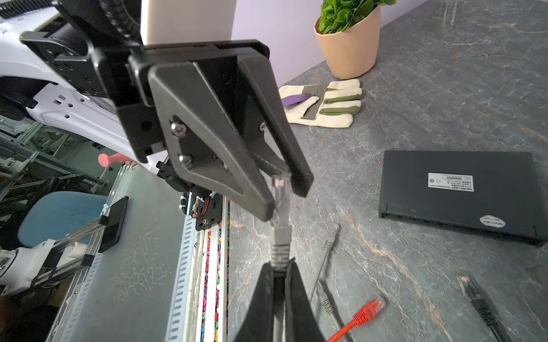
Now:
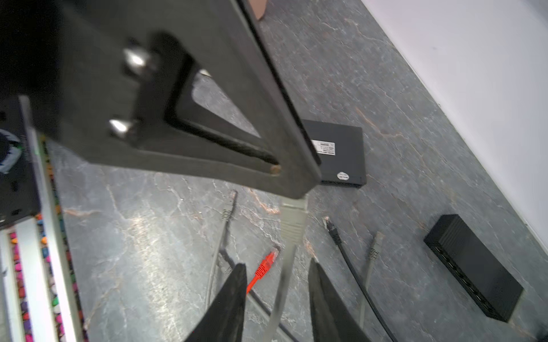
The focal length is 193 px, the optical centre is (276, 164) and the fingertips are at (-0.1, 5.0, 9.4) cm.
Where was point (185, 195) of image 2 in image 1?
[296, 222]
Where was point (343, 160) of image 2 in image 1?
[492, 200]
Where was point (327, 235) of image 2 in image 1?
[468, 307]
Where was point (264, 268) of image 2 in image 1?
[365, 315]
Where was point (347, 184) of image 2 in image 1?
[508, 237]
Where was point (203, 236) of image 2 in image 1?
[307, 262]
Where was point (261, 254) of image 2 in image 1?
[363, 299]
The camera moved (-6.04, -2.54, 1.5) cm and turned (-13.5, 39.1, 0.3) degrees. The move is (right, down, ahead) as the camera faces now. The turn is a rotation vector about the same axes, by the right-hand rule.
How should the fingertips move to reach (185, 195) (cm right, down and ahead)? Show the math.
In image 1: (296, 222)
Lens distortion: small
With the camera's turn undone = (296, 222) rotated by (13.5, -39.1, -0.3) degrees = (152, 179)
Parallax in x = 152 - 185 = -33 px
Pixels from centre = 152 - 276 = -124 px
Depth = (focal length * move right - pixels from centre * move ahead) / parallax = (193 * (-6.04) - (-124) * 1.5) / (-33) = (-1165.72 - (-186)) / (-33) = -979.72 / (-33) = 29.7 cm
Right of the camera ≈ -14.1 cm
Down from the camera ≈ 4.4 cm
From the fingertips = (right, down, depth) - fingertips = (-14.1, 4.4, 29.7) - (-0.1, 5.0, 9.4) = (-14.0, -0.6, 20.3) cm
Between the fingers? no
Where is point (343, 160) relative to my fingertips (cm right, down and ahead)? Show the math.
In image 1: (492, 200)
Lens distortion: small
With the camera's turn undone = (492, 200) rotated by (13.5, -39.1, -0.3) degrees = (306, 148)
Parallax in x = 306 - 343 = -37 px
Pixels from centre = 306 - 276 = 30 px
Depth = (focal length * move right - pixels from centre * move ahead) / parallax = (193 * (-6.04) - 30 * 1.5) / (-37) = (-1165.72 - 45) / (-37) = -1210.72 / (-37) = 32.7 cm
Right of the camera = (x - centre x) * depth / focal length = (343 - 276) * 32.7 / 193 = 11.4 cm
Down from the camera = (y - centre y) * depth / focal length = (160 - 164) * 32.7 / 193 = -0.7 cm
From the fingertips = (right, down, depth) - fingertips = (11.4, -0.7, 32.7) - (-0.1, 5.0, 9.4) = (11.5, -5.7, 23.3) cm
Between the fingers? no
